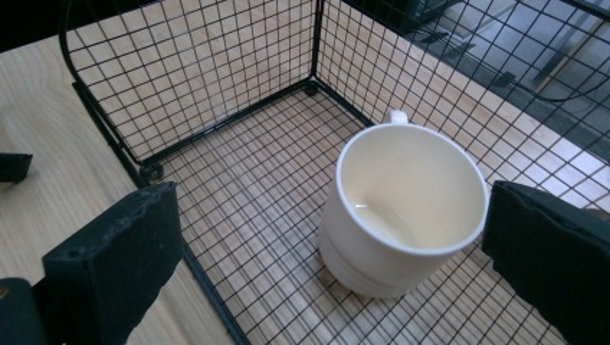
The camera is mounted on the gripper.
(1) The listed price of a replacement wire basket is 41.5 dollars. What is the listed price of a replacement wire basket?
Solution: 41.5 dollars
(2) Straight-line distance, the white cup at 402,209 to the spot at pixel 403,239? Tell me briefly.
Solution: Best guess: 2.3 cm.
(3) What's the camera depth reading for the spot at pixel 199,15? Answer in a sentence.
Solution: It's 41.2 cm away.
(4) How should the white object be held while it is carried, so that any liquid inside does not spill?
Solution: Upright and level
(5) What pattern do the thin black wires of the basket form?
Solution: A grid
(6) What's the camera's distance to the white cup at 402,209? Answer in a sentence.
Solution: It's 23.9 cm away.
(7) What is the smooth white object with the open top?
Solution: A cup
